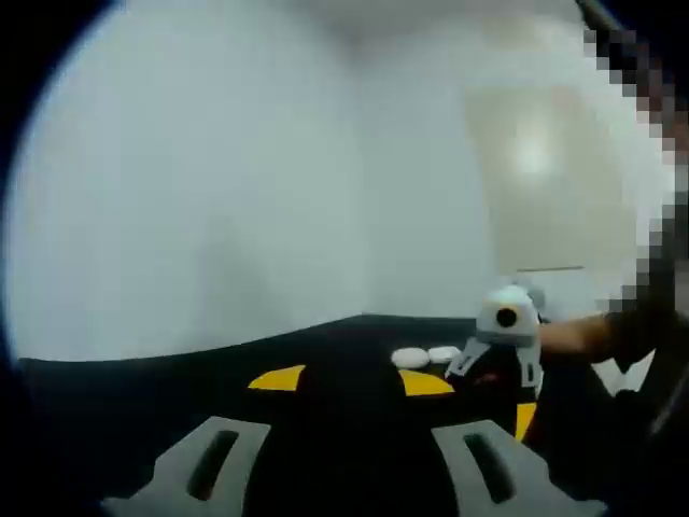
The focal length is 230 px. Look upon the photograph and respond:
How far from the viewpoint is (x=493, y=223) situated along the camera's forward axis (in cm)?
63.5

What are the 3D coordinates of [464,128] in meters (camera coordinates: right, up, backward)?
(0.426, 0.515, -0.668)

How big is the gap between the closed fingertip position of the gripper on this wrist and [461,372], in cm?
16.8

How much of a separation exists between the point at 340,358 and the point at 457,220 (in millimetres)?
591

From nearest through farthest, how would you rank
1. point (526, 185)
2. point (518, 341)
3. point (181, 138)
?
1. point (518, 341)
2. point (181, 138)
3. point (526, 185)

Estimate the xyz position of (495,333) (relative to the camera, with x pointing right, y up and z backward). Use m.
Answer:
(0.165, -0.078, -0.214)

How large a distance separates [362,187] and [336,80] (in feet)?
1.833

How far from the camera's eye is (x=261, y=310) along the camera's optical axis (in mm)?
553

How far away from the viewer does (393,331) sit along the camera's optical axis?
603mm

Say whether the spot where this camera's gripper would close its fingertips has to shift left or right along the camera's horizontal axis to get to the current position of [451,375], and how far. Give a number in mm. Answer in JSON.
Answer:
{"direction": "right", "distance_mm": 119}

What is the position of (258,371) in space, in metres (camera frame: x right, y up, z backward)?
(-0.155, -0.177, -0.330)

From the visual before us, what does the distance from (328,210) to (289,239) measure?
0.680 ft

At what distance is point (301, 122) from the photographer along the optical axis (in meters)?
0.660

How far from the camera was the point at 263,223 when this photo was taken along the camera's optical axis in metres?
0.564

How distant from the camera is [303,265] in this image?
67.8 cm

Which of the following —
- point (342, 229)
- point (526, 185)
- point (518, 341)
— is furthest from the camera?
point (342, 229)

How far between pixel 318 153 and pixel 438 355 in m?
0.719

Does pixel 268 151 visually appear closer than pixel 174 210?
No

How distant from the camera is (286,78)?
23.05 inches

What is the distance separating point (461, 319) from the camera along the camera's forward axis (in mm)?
677

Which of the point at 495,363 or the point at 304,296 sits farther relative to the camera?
the point at 304,296

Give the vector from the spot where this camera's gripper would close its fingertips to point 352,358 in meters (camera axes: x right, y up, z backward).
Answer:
(0.005, -0.123, -0.279)

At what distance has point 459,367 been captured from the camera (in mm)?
223

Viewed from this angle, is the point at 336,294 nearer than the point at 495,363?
No

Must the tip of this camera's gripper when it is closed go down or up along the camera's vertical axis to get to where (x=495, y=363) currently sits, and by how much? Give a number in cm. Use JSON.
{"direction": "down", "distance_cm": 6.4}

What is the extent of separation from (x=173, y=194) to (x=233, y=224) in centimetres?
17.1

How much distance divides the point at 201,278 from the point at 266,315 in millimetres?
203
